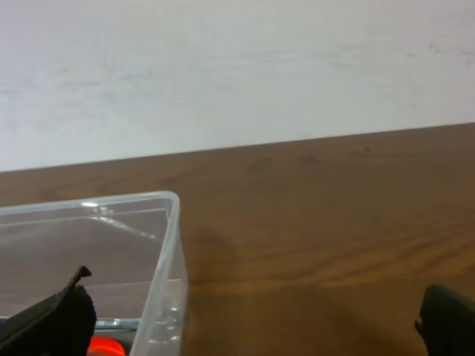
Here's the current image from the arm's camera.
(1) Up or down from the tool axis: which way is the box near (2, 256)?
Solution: Shift down.
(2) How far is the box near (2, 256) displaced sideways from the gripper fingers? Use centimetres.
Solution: Around 24 cm left.
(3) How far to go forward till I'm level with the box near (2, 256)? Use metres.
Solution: About 0.19 m along the axis.
